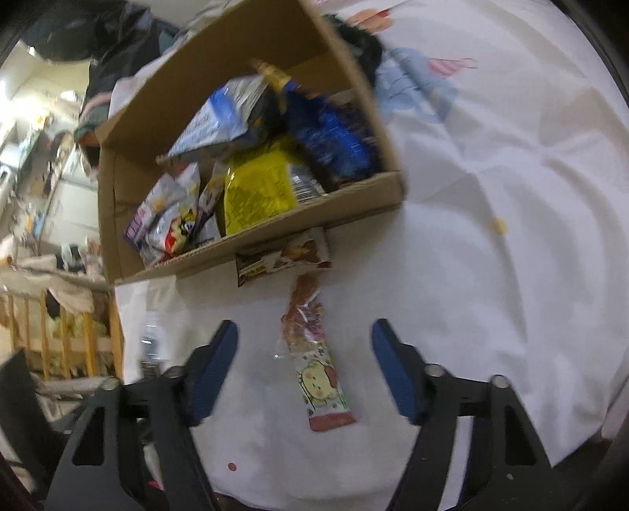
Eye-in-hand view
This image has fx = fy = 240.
> How far is point [333, 434] to point [484, 269] in cm? Tell me briefly.
Around 15.8 centimetres.
> What is the Euclidean distance between point [265, 186] and point [260, 263] in cm? Tell me briefly.
Around 6.3 centimetres, point to point.
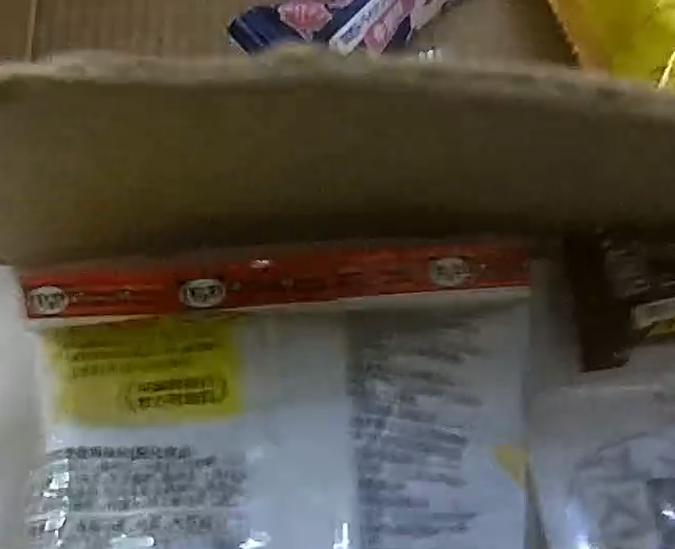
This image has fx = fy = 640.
> How far is point [601, 251] to point [128, 247] in cm? Tell me briefly.
Around 9.8 centimetres.
> What is the Euclidean distance between point [592, 321] and point [628, 57] in cm? Tell me briefly.
Around 6.2 centimetres, point to point.
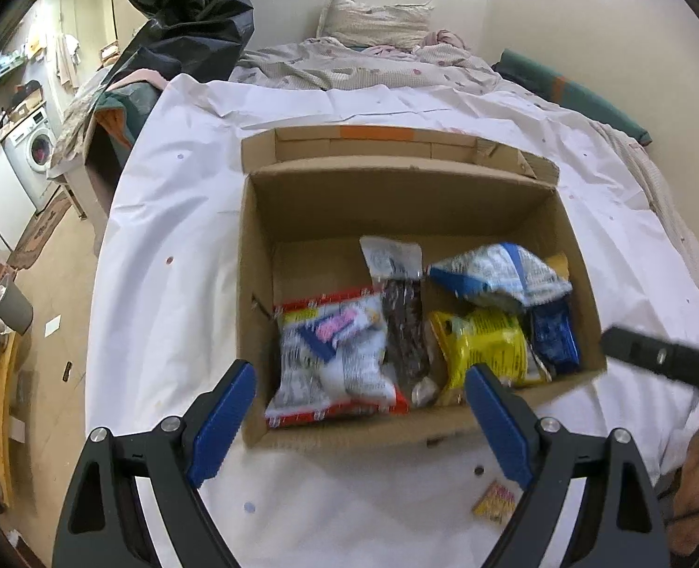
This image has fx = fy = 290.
> How far is point [265, 412] to point [512, 183] in cm? Tell me briefly.
Around 27.2 centimetres.
> What is the Euclidean distance between point [530, 122] and point [289, 317] in cm? Tell me briefly.
Around 75.8 centimetres, point to point.
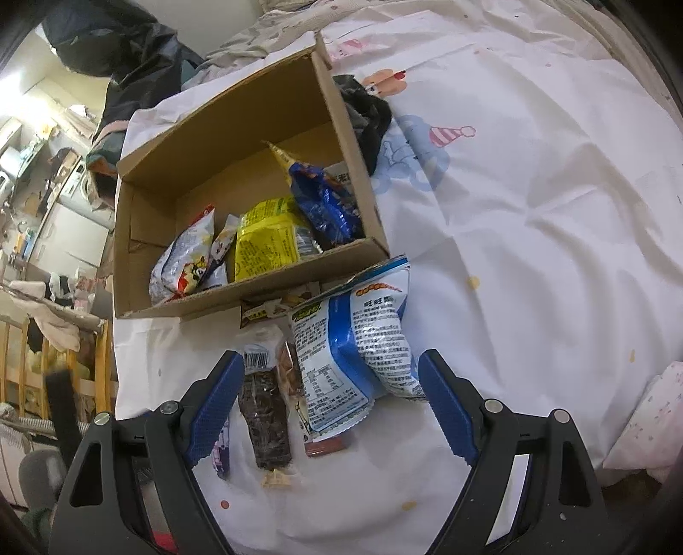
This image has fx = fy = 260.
> How far is point [498, 468] to point [112, 364] in cm? Tell me briefly.
Around 174.3 centimetres.
> What is the Euclidean distance between point [226, 100] and point [154, 460] in cm? Tell me briefly.
Around 27.1 centimetres, point to point.
